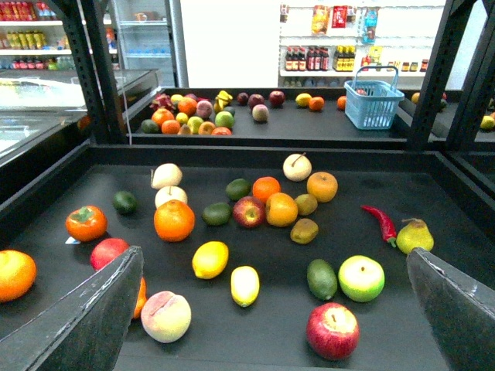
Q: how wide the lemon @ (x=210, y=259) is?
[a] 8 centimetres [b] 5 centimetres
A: [a]
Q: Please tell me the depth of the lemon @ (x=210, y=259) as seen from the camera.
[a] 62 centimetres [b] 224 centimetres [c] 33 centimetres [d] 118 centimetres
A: [a]
